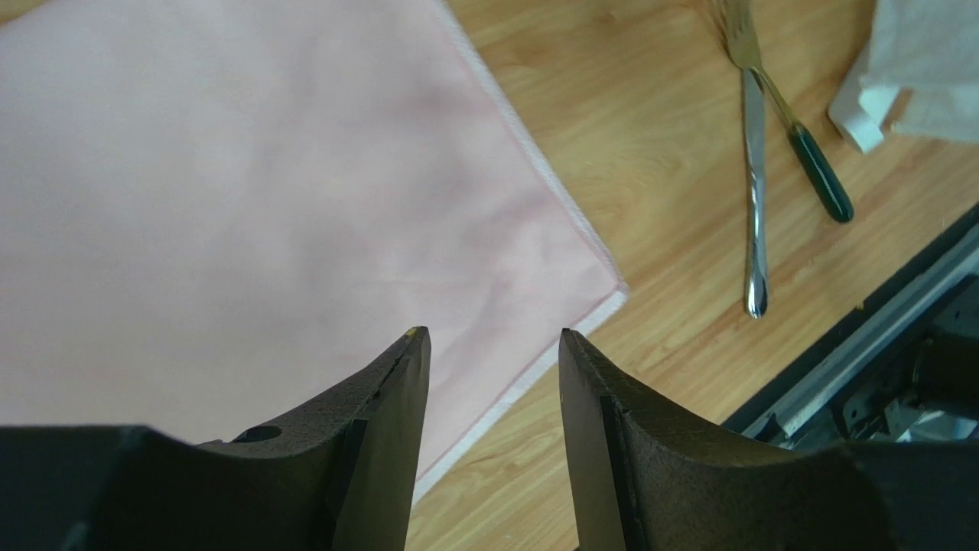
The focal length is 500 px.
Question: How far must the arm move sideways so the gripper is aligned with the silver knife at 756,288?
Answer: 0.170 metres right.

Question: Given the gripper's current pointing direction, how far ahead of the fingertips is the fork?
Answer: 0.229 metres.

Question: What's the remaining forward stroke to the pink napkin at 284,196?
Answer: 0.082 metres.

Question: The gripper tips — how far from the cloth at 919,58?
Answer: 0.324 metres.

